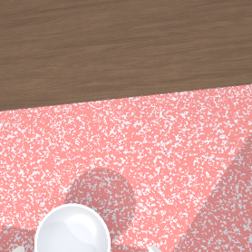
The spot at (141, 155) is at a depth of two hundred seventy-five millimetres.
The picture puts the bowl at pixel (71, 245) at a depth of two hundred twenty-eight millimetres.
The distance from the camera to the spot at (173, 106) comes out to three hundred one millimetres.
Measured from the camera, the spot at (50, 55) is one thousand three hundred fifty-one millimetres away.
